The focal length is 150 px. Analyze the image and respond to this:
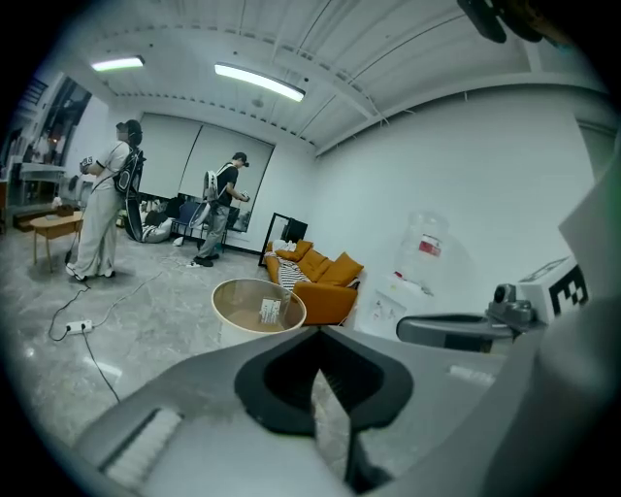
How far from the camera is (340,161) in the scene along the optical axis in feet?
7.37

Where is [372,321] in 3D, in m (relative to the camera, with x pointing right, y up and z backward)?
(0.396, -0.483, -0.898)

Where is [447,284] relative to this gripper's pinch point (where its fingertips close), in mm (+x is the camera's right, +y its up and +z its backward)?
(825, -159, -599)

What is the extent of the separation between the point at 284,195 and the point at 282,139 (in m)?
1.27

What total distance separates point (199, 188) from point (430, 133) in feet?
12.71

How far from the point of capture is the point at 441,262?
73.7 centimetres

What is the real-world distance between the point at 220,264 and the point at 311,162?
2851 mm

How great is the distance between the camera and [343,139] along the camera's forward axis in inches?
84.15

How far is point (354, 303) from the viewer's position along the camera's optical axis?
1.39 meters

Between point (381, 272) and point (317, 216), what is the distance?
1.61 m

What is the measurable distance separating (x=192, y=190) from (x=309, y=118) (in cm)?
274.4

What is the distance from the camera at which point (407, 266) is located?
2.655 ft

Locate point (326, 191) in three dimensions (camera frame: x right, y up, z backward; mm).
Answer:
(226, 1030, -2440)

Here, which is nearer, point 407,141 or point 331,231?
point 407,141

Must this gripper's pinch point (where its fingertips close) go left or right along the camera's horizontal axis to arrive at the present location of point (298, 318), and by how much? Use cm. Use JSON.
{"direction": "left", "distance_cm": 10.8}

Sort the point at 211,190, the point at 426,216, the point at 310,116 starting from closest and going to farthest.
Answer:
the point at 426,216
the point at 211,190
the point at 310,116

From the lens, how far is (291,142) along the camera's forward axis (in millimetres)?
2790

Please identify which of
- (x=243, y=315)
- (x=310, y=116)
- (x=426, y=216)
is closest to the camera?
(x=426, y=216)

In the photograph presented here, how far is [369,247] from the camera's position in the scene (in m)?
1.41

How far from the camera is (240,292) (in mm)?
1002

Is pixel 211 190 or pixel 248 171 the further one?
pixel 248 171

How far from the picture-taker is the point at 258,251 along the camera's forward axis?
3156 millimetres

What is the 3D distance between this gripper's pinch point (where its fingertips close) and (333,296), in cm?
121.9

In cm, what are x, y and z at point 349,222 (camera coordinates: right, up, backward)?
(44.3, 34.2, -174.3)

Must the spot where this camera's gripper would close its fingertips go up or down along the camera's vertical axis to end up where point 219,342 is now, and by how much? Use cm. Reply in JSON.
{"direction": "down", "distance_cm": 60.7}

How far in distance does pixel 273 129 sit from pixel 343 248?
299.8 centimetres

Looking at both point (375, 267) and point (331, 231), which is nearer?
point (375, 267)
